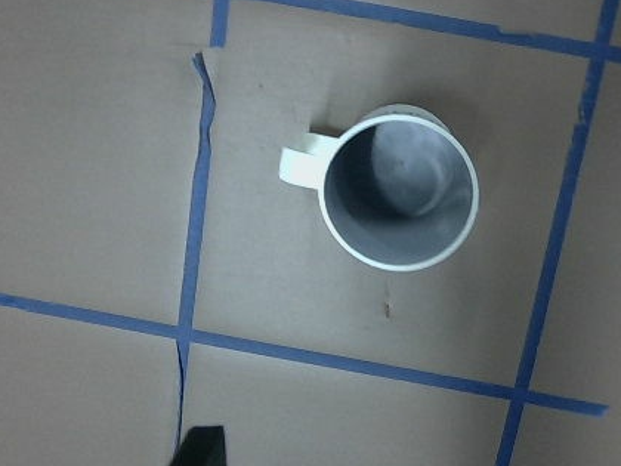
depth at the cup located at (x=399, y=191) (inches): 17.8
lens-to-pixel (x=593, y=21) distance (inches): 16.0
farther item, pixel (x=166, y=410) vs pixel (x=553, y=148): pixel (x=166, y=410)
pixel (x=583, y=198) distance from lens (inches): 17.2
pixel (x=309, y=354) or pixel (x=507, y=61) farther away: pixel (x=309, y=354)
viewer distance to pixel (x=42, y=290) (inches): 19.9
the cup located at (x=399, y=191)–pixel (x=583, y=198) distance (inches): 4.8
